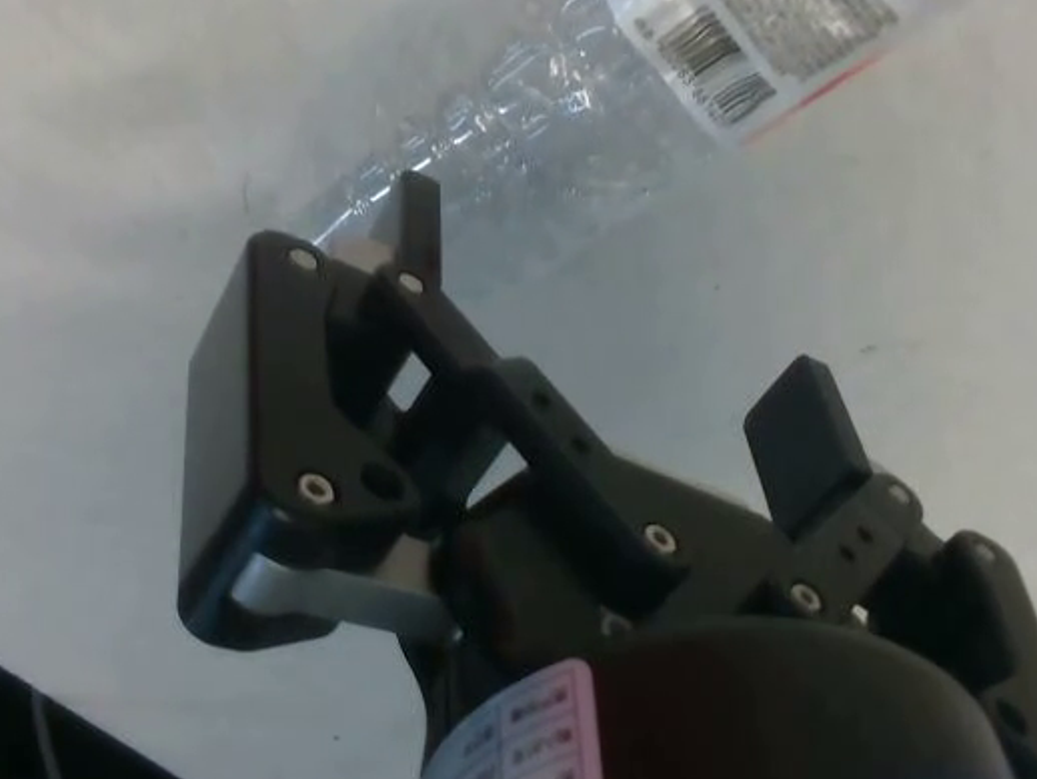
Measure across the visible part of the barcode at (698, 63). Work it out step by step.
Actual size ~ 1.3 cm
Endpoints: (680, 78), (731, 37)
Size in pixels = sqrt((731 - 680)**2 + (78 - 37)**2) = 65 px
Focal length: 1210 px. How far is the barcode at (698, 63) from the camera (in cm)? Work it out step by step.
Distance from the camera = focal length * actual size / size in pixels = 1210 * 1.3 / 65 = 24.2 cm
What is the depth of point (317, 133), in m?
0.351
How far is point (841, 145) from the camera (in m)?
0.343
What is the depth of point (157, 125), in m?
0.353
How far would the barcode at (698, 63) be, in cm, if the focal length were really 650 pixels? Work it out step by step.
Distance from the camera = focal length * actual size / size in pixels = 650 * 1.3 / 65 = 13.0 cm
